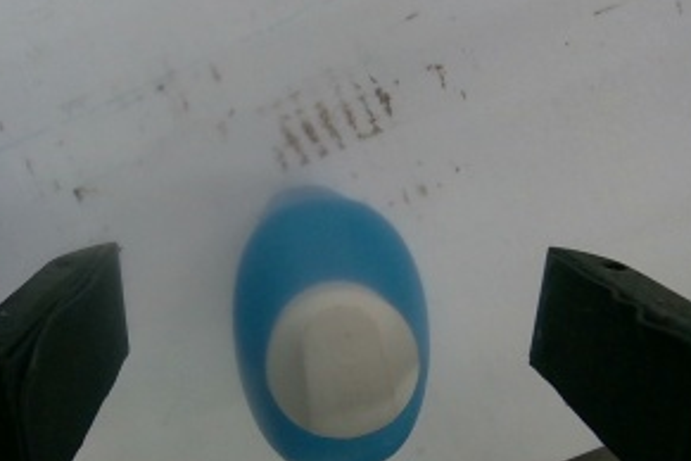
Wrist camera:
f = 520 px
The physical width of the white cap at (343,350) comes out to 3.2 cm.
